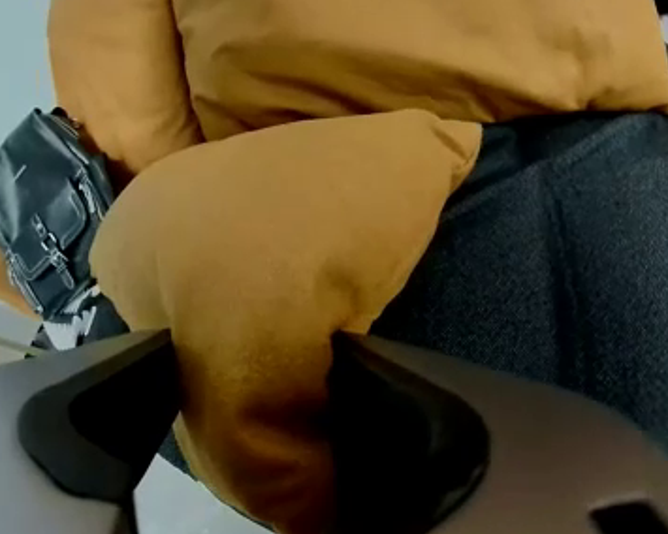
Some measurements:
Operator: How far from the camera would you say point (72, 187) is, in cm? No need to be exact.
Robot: Around 29 cm.
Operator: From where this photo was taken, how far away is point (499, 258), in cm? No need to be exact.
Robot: Around 20 cm.
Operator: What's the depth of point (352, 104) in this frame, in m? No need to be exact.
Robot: Around 0.23 m.
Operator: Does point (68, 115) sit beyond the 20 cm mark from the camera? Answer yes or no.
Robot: Yes.
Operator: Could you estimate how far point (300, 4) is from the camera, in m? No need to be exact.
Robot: Around 0.17 m.
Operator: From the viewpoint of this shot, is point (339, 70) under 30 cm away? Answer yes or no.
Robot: Yes.
